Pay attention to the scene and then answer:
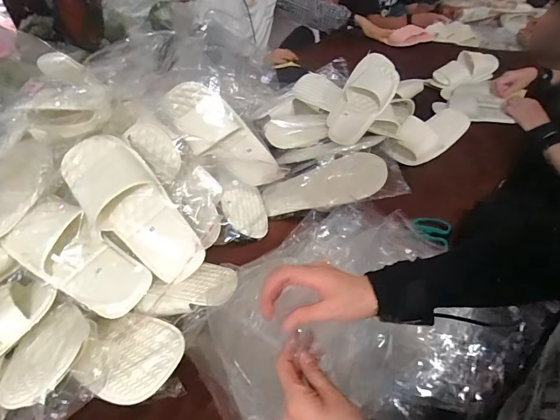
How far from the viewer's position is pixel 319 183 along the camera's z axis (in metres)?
0.73

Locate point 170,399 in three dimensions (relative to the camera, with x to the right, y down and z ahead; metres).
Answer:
(-0.145, 0.253, 0.502)

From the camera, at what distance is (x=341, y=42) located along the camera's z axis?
5.398 feet

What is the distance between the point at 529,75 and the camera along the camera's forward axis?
3.454 ft

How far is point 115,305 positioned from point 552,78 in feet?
4.22

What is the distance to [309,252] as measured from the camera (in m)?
0.63

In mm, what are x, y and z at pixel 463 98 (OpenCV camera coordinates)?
(531, -321, 1021)

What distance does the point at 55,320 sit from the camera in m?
0.54

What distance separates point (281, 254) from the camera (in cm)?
61.9

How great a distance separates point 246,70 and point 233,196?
22.52 inches

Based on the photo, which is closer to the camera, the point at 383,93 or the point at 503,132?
the point at 383,93

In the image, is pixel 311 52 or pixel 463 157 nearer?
pixel 463 157

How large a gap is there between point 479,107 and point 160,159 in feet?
2.89

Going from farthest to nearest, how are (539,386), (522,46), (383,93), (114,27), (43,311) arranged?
1. (114,27)
2. (522,46)
3. (383,93)
4. (43,311)
5. (539,386)

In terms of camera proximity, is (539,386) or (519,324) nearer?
(539,386)

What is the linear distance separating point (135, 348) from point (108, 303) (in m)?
0.08

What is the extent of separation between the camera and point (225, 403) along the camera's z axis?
48.8 centimetres

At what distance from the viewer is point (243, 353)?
19.97 inches

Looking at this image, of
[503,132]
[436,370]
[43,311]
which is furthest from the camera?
[503,132]

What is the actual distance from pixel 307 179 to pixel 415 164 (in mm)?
288

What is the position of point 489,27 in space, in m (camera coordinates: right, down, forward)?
(1.127, -0.984, 1.893)

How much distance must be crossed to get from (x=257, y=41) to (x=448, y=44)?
2.689ft

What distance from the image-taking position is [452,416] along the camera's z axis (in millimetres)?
445
